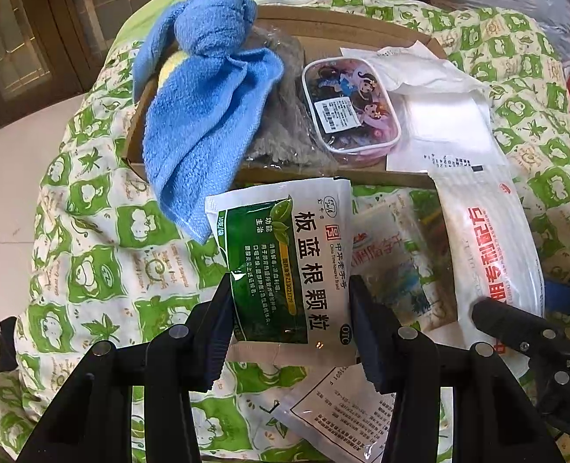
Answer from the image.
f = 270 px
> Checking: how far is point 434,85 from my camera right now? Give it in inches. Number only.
7.4
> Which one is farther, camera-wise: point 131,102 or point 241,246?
point 131,102
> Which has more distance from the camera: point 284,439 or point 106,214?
point 106,214
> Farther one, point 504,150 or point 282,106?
point 504,150
